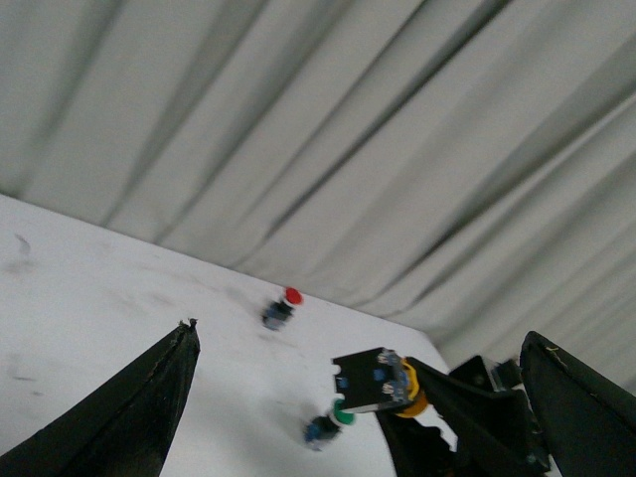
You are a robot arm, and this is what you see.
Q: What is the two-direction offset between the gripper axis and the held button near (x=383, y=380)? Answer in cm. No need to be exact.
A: right by 3 and down by 12
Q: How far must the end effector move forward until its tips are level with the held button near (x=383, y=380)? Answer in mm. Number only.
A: 86
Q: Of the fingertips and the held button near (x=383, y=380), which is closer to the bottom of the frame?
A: the held button near (x=383, y=380)
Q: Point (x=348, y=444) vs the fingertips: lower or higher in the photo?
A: lower
